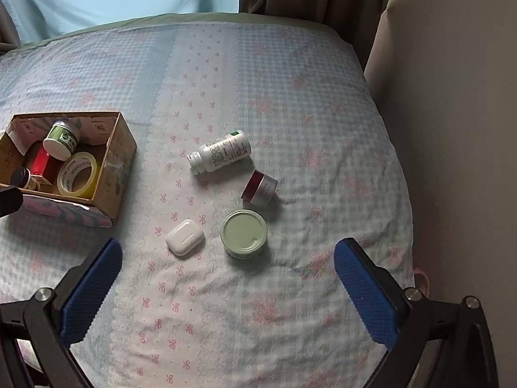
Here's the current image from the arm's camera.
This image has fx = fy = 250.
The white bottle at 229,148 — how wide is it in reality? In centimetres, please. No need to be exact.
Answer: Looks like 5 centimetres.
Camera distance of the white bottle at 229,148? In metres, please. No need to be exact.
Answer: Close to 0.42 metres.
